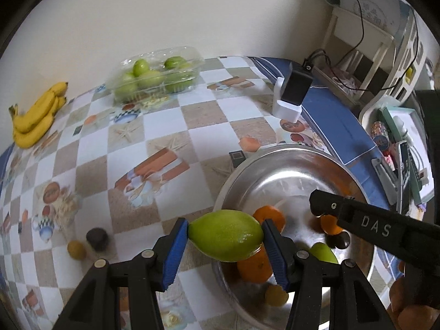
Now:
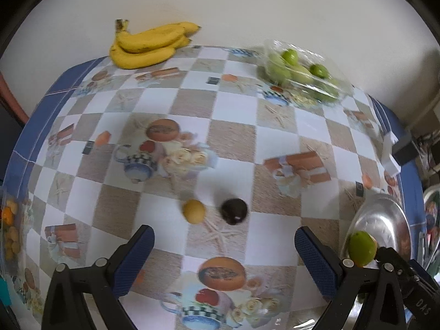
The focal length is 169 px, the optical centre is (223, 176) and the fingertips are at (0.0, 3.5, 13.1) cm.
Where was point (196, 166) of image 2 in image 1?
[72, 213]
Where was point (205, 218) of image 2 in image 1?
[87, 252]
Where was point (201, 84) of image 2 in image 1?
[69, 138]
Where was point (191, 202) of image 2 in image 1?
[71, 243]
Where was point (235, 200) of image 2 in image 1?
[91, 230]
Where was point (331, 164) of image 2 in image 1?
[189, 150]
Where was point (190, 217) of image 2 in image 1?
[76, 256]
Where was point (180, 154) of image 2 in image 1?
[62, 208]
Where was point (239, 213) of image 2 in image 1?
[101, 240]
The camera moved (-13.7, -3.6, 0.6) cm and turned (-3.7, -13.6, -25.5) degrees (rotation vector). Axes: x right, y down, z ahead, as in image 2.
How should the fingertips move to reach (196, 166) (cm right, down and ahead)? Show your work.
Same point in image 1: (72, 213)
Lens distortion: too large to triangulate
Estimated depth ≈ 20.6 cm
Right of the camera = (x - centre x) × depth / focal length = (196 - 223) × 20.6 / 169 = -3.3 cm
Down from the camera = (y - centre y) × depth / focal length = (166 - 176) × 20.6 / 169 = -1.2 cm
From the fingertips = (right, down, depth) - fingertips = (-3.3, -1.2, 20.6) - (0.0, 3.5, 13.1) = (-3.3, -4.7, 7.5) cm
Between the fingers? no
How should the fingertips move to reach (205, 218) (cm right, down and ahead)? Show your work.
Same point in image 1: (87, 252)
Lens distortion: too large to triangulate
Estimated depth ≈ 18.5 cm
Right of the camera = (x - centre x) × depth / focal length = (205 - 223) × 18.5 / 169 = -2.0 cm
Down from the camera = (y - centre y) × depth / focal length = (218 - 176) × 18.5 / 169 = 4.6 cm
From the fingertips = (right, down, depth) - fingertips = (-2.0, 4.6, 18.5) - (0.0, 3.5, 13.1) = (-2.0, 1.1, 5.4) cm
Between the fingers? no
